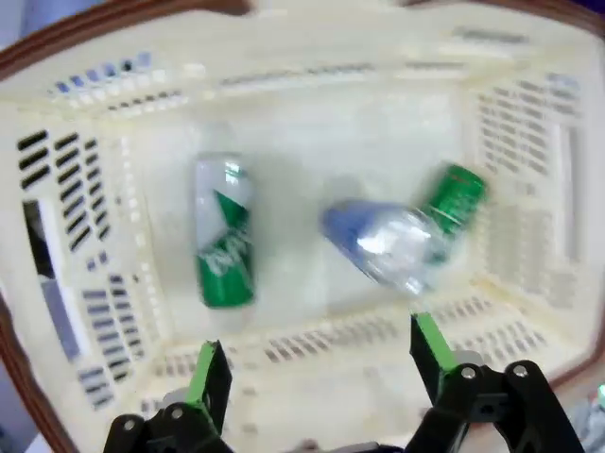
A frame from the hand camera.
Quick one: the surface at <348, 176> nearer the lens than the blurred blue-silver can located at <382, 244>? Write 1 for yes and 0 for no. 0
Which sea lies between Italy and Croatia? The Adriatic Sea
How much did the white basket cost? The photo doesn't show a price, so I can't tell what the basket cost.
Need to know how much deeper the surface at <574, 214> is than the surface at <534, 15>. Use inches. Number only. 3.0
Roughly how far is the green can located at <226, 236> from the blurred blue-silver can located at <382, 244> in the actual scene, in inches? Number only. 5.3
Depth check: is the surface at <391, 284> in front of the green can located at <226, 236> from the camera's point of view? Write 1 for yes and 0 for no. 1
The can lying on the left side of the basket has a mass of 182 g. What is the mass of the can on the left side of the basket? The can on the left has a mass of 182 g.
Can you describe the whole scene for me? A camera looks down into a white plastic basket with slotted sides and a brown rim. Some green, silver and blue drink containers lie on their sides in it. Two black gripper fingers with green strips reach in from the bottom of the view.
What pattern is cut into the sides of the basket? Rows of narrow slots
